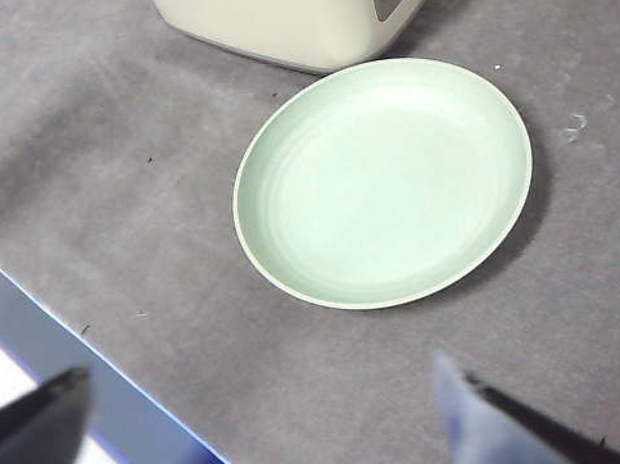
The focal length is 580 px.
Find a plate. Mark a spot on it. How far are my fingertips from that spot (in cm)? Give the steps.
Where the fingertips would meet: pixel (269, 378), depth ~ 13.4 cm
Plate: pixel (383, 182), depth ~ 40.7 cm
Ahead = object depth - fingertip depth = 40.7 - 13.4 = 27.3 cm
Right of the fingertips ~ 8.0 cm
Down from the fingertips ~ -8.6 cm
Distance = sqrt(ahead**2 + right**2 + down**2) = sqrt(27.3**2 + 8.0**2 + (-8.6)**2) = 29.7 cm
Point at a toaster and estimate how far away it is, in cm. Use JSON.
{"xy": [308, 16], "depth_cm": 40.5}
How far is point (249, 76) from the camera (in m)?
0.504
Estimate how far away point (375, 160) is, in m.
0.417
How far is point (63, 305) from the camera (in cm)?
46.0
